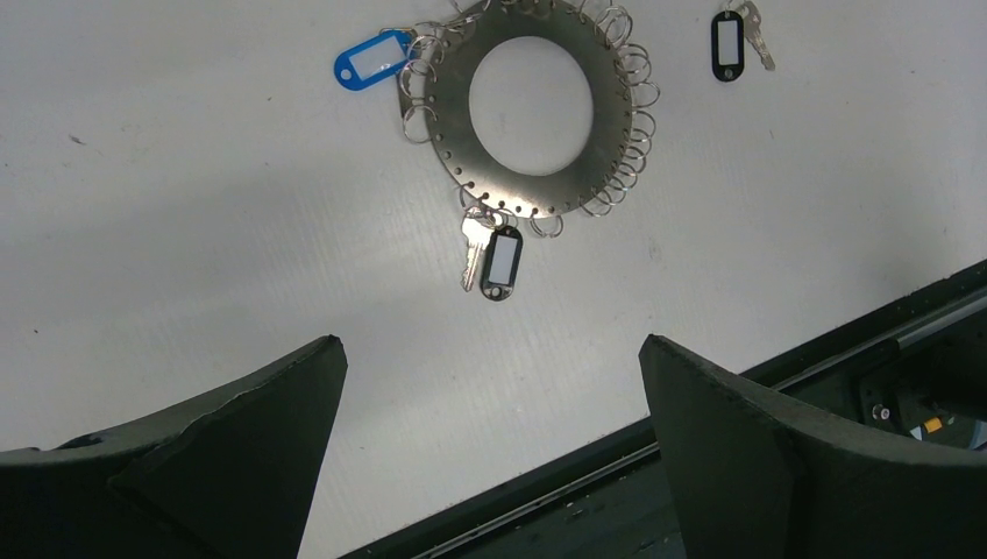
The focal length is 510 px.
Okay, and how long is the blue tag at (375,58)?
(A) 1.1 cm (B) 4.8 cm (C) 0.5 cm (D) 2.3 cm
B
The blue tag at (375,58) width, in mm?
22 mm
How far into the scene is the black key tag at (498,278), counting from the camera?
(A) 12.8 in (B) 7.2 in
A
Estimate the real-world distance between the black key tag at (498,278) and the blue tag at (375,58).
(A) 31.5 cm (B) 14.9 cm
B
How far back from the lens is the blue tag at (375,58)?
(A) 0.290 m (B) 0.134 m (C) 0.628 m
A
